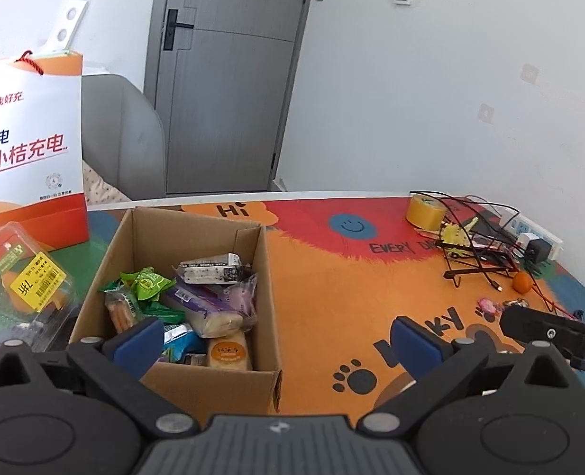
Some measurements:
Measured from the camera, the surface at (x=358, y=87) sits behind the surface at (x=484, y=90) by 0.56m.
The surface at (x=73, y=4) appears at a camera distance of 1.19m.
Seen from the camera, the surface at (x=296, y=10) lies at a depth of 1.74m.
